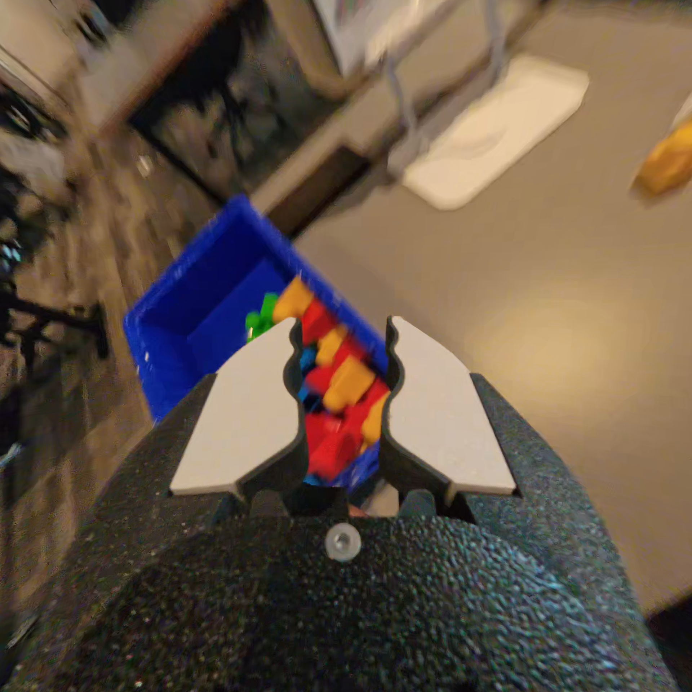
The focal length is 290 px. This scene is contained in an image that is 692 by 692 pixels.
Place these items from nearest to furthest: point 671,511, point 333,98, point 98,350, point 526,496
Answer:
point 526,496
point 671,511
point 333,98
point 98,350

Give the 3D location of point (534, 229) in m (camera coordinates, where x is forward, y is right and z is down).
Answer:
(0.344, 0.223, -0.138)

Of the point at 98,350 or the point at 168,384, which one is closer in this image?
the point at 168,384

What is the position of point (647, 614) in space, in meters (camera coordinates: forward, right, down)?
(0.225, 0.234, 0.208)

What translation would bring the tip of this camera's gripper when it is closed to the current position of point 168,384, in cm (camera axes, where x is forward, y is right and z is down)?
(25.7, -24.9, 6.1)

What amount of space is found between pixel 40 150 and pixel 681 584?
4.621m

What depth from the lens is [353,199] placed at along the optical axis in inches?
18.76

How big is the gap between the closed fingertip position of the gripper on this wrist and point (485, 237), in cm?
30.5

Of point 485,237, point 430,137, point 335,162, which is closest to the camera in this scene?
point 485,237

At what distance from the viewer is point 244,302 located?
0.500 m

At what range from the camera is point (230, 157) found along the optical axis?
83.77 inches

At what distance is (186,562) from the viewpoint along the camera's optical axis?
0.047m

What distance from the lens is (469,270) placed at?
1.181 ft

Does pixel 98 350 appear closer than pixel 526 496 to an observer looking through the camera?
No

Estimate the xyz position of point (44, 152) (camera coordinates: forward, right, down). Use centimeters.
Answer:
(283.8, -294.4, -189.0)

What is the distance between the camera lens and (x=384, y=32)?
31.0 cm

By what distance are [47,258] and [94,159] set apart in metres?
1.304

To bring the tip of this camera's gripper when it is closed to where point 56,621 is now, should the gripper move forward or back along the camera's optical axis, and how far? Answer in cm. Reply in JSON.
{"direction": "back", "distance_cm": 10.9}

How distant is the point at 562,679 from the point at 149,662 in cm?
5.2

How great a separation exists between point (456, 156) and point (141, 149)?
144.01 inches

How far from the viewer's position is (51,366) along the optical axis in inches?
90.15

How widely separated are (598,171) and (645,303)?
0.553 feet

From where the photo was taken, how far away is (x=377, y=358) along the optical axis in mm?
274

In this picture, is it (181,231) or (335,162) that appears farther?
(181,231)

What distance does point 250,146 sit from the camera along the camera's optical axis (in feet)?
6.799

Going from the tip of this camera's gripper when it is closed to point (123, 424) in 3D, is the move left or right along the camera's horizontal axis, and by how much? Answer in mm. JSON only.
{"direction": "left", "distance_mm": 1319}

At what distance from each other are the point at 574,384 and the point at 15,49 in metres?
7.700
